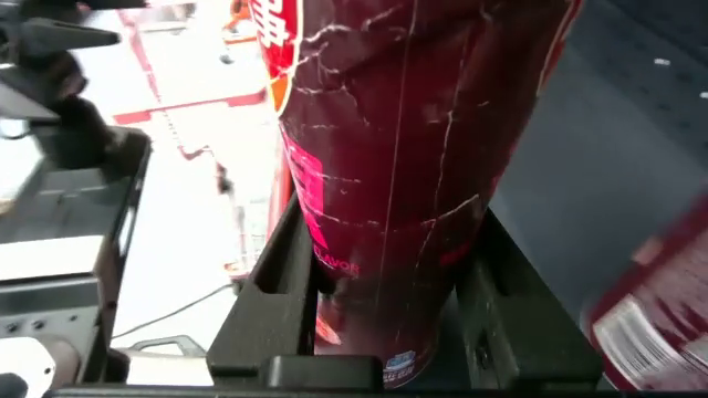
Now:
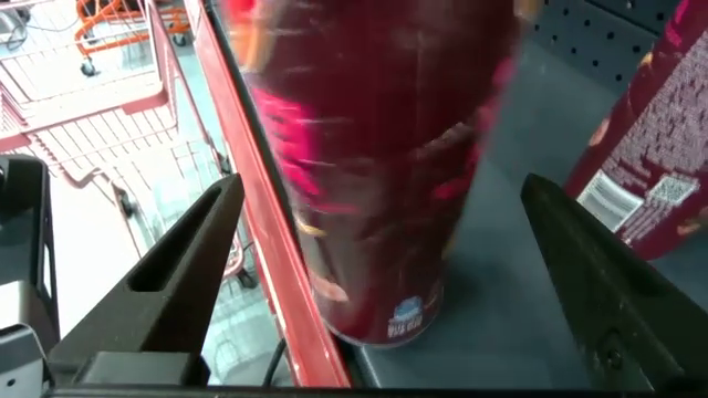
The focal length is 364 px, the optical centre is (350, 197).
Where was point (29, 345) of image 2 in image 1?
[91, 291]
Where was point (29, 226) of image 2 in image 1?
[123, 191]
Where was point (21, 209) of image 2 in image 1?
[121, 175]
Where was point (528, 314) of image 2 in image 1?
out of view
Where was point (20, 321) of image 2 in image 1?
[93, 270]
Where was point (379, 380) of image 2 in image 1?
out of view
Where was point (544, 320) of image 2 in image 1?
out of view
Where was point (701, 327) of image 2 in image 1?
on the gripper
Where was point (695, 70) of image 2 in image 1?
out of view
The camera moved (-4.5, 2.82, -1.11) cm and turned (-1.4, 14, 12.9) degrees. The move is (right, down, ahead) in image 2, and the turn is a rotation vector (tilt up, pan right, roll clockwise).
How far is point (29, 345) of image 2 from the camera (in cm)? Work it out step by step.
In image 1: (91, 291)
Lens distortion: small
Corrected for the turn = (91, 291) rotated by (1.4, -14, -12.9) degrees = (-34, 382)
Shift in x = -34 - 29 = -63 px
Pixels from centre = -34 - 350 = -384 px
Depth = (focal length × move right - pixels from centre × move ahead) / shift = (364 × (-4.5) - (-384) × (-1.11)) / (-63) = (-1638 - 426.24) / (-63) = -2064.24 / (-63) = 32.8 cm
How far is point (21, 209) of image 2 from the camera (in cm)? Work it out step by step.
In image 1: (121, 175)
Lens distortion: small
Corrected for the turn = (121, 175) rotated by (1.4, -14, -12.9) degrees = (-29, 235)
Shift in x = -29 - 21 = -50 px
Pixels from centre = -29 - 350 = -379 px
Depth = (focal length × move right - pixels from centre × move ahead) / shift = (364 × (-4.5) - (-379) × (-1.11)) / (-50) = (-1638 - 420.69) / (-50) = -2058.69 / (-50) = 41.2 cm
